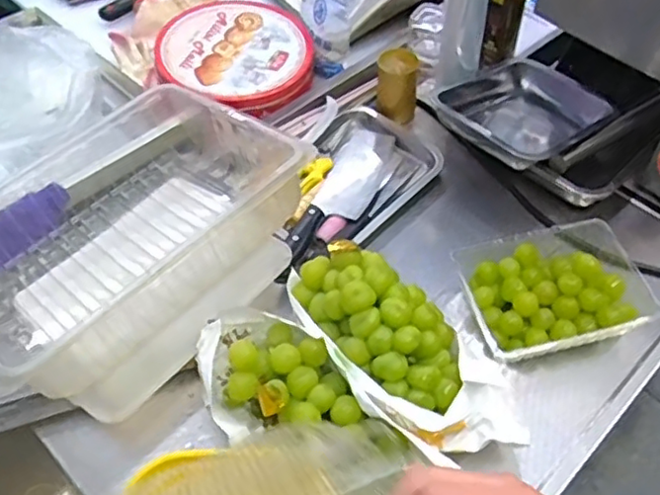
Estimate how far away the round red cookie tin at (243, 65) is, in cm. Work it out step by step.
Edges: (154, 58), (314, 58)
Physical span ≈ 24.1 cm
Apparent span = 314 - 154 = 160 px
Focal length ≈ 630 px
Depth = focal length * physical span / apparent span = 630 * 24.1 / 160 = 94.9 cm
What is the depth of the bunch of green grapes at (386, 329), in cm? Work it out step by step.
Edges: (304, 261), (458, 392)
Physical span ≈ 20.5 cm
Apparent span = sqrt((458 - 304)^2 + (392 - 261)^2) = 202 px
Depth = focal length * physical span / apparent span = 630 * 20.5 / 202 = 63.9 cm
